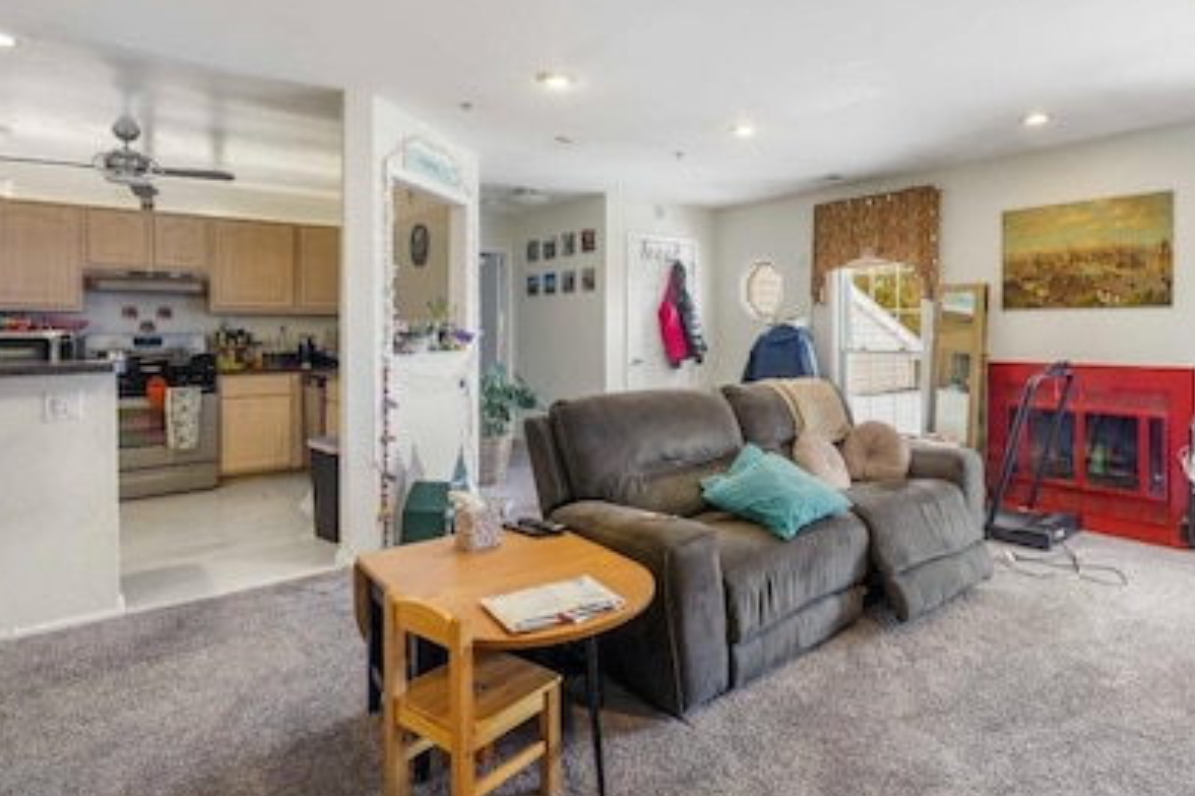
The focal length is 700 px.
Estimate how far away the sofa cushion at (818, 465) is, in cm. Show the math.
Endpoints: (792, 448), (852, 481)
True size ~ 32.4 cm
Size in the image = sqrt((852 - 792)**2 + (481 - 448)**2) = 68 px
Distance = focal length * true size / size in the image = 700 * 32.4 / 68 = 333.5 cm
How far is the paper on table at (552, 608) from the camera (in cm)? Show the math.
Endpoints: (493, 620), (616, 593)
True size ~ 30.5 cm
Size in the image = sqrt((616 - 493)**2 + (620 - 593)**2) = 126 px
Distance = focal length * true size / size in the image = 700 * 30.5 / 126 = 169.4 cm
